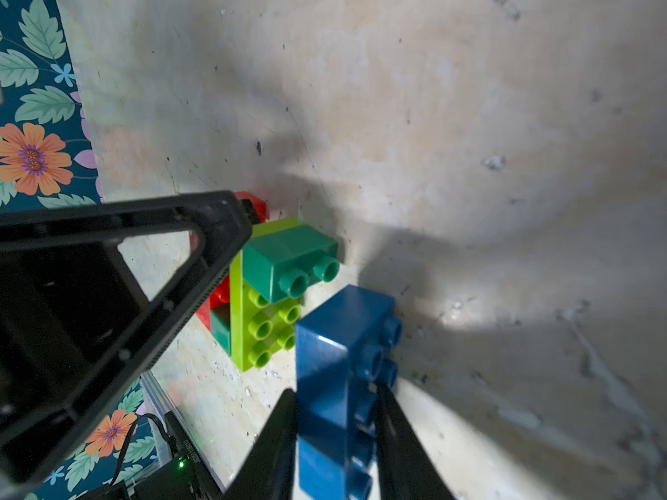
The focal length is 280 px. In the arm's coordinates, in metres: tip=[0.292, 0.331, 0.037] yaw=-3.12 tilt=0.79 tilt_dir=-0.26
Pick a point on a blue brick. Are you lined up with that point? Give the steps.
Blue brick: at (343, 328)
Spot straight below the gripper: (329, 402)
Error right in the picture ~ 0.007 m
Error up in the picture ~ 0.030 m
Picture right, in the arm's axes = (cos(yaw), sin(yaw)) = (cos(-3.12), sin(-3.12)) = (-1.000, -0.022)
Picture up, in the arm's axes = (-sin(yaw), cos(yaw)) = (0.022, -1.000)
Move = error right * picture right + error up * picture up = 0.007 * (-1.000, -0.022) + 0.030 * (0.022, -1.000) = (-0.006, -0.030) m
Target = tip + move = (0.292, 0.331) + (-0.006, -0.030) = (0.286, 0.301) m
Distance to move = sqrt((-0.006)**2 + (-0.030)**2) = 0.031 m
Lined up (within 0.02 m)? 0.031 >= 0.02, so no
